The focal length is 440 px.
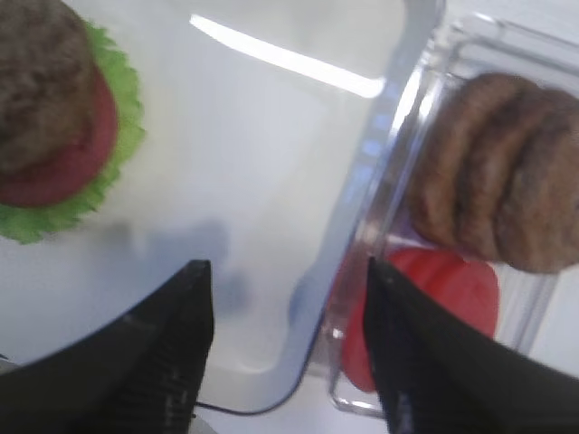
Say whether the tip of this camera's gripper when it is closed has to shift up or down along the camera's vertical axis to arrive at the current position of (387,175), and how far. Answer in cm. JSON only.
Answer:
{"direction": "up", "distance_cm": 3.9}

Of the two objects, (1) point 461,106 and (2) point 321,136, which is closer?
(1) point 461,106

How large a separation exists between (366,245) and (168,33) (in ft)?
0.498

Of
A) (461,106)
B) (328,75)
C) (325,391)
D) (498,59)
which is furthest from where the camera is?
(325,391)

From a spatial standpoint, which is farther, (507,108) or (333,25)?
(333,25)

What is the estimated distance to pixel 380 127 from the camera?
24.0 cm

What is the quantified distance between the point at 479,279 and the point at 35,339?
0.241m

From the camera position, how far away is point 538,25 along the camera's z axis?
243 mm

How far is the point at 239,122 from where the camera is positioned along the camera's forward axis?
237mm

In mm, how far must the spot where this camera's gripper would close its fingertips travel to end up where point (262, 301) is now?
133

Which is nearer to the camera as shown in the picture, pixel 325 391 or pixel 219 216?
pixel 219 216

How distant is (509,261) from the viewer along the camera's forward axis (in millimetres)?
210

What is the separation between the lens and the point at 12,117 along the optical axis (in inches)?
7.18

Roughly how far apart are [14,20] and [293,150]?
5.57 inches

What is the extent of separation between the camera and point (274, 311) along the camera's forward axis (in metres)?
0.252

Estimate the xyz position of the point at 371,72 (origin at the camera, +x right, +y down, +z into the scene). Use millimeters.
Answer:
(43, -70, 238)

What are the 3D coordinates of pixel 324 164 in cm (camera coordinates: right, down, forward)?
(1.8, -2.2, 24.3)

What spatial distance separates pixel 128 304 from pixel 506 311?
0.715 ft

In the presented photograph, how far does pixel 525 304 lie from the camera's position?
264 millimetres

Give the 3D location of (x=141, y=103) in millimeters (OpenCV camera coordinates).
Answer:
(-79, -52, 232)

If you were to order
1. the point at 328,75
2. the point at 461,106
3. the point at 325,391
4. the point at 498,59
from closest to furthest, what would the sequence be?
the point at 461,106
the point at 498,59
the point at 328,75
the point at 325,391

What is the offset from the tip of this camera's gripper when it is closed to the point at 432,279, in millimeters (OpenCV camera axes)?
(67, 11, 88)

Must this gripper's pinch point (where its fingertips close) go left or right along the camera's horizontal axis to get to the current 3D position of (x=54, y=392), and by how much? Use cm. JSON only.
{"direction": "left", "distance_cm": 3.0}

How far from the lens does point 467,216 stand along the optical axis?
20.2 cm

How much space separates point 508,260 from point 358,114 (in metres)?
0.105

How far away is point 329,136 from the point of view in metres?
0.241

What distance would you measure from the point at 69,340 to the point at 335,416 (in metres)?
0.159
